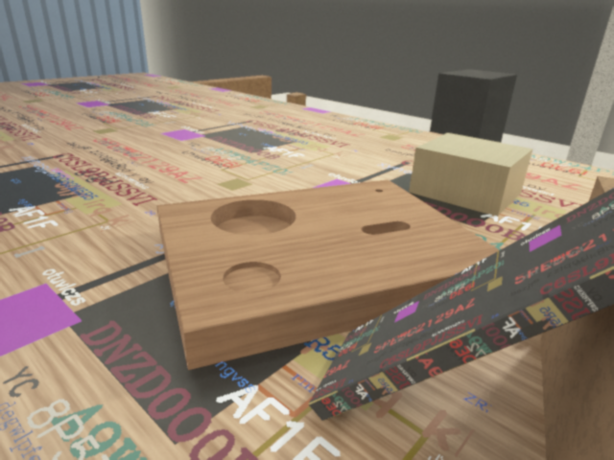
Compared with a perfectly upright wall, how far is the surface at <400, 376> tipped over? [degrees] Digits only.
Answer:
0
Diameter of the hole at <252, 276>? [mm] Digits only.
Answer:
28
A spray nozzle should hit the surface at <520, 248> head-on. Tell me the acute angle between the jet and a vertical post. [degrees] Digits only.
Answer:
47
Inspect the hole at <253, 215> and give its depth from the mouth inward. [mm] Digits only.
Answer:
12
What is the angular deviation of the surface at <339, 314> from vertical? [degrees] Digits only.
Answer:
0
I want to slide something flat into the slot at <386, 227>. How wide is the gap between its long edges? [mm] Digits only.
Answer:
13
